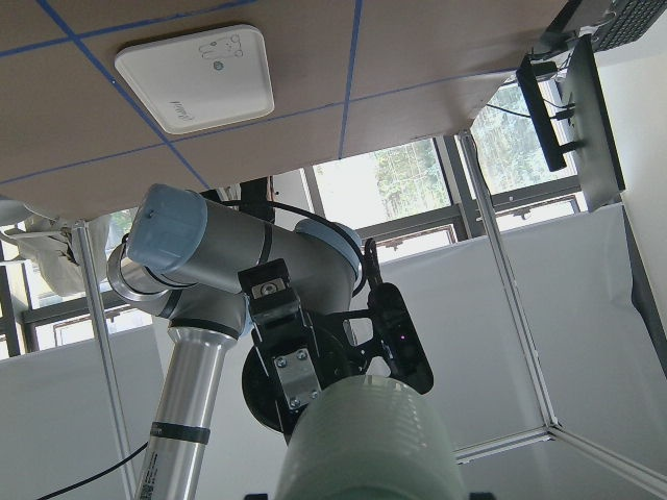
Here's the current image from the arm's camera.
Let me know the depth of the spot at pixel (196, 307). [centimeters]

66.5

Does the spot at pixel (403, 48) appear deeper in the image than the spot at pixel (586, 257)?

no

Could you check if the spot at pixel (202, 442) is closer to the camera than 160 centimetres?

yes

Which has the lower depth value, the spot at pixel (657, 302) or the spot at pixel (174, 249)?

spot at pixel (174, 249)

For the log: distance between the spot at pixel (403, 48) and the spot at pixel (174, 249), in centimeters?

66.2

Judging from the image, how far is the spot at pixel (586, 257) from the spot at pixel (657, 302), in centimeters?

46.4

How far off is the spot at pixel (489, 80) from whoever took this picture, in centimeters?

112.9

